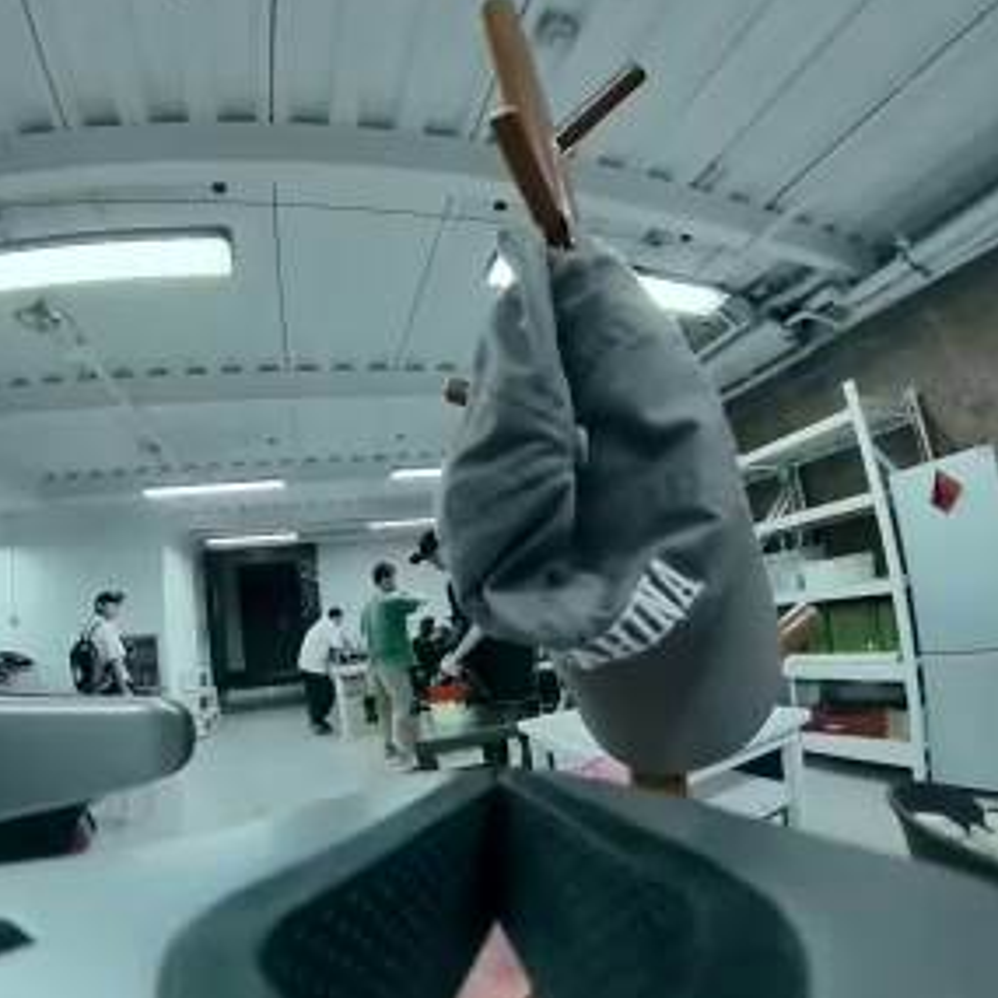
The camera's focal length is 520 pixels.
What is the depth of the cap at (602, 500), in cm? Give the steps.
Physical size ≈ 12.3 cm
Edge pixels: (444, 540), (736, 467)
Size in the image = √((736 - 444)² + (540 - 467)²) = 301 px
Distance = focal length · physical size / size in the image = 520 · 12.3 / 301 = 21.2 cm
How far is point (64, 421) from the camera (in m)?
2.941
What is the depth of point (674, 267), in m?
2.525
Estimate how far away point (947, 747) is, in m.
1.763
